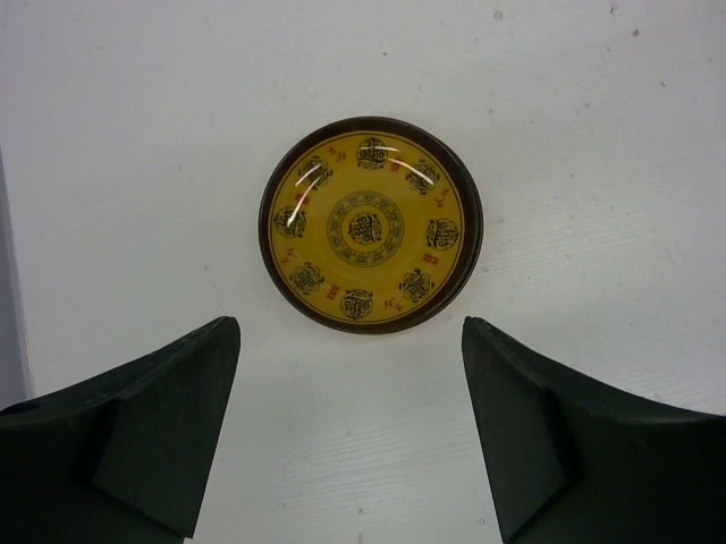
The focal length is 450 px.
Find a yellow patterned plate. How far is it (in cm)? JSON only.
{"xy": [371, 221], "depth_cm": 30.9}
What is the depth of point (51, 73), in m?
0.406
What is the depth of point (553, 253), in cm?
33.8
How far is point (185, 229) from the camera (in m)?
0.376
